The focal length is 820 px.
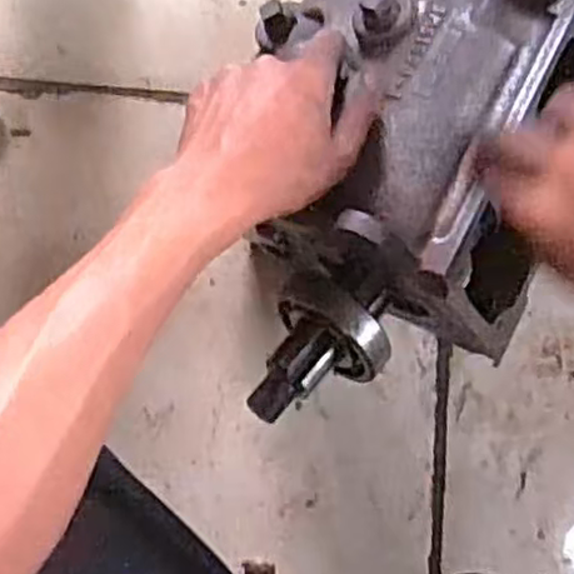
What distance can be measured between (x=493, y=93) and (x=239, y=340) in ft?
0.93

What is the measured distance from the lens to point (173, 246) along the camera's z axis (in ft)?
1.18

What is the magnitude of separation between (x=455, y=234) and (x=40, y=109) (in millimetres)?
352

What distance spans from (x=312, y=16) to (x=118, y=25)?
0.17 m

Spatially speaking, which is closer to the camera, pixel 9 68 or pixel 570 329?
pixel 9 68

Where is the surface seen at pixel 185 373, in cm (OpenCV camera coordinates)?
(-7.8, 6.5, 63.9)

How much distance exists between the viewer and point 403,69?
0.47 m

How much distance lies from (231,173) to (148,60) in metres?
0.29

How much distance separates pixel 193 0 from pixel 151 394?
312mm

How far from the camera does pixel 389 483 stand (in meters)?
0.67

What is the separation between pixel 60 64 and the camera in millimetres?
624

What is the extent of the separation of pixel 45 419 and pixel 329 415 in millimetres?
380

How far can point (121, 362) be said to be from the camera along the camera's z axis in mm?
333

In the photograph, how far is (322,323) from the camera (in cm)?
48.8

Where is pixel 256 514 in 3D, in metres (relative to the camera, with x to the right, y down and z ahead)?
(-0.024, 0.171, 0.646)

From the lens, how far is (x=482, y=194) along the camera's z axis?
0.44 meters

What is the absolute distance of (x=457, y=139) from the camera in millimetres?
453

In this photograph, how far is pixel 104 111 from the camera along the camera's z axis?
0.63m

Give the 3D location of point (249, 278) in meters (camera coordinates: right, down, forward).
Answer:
(-0.030, -0.008, 0.647)
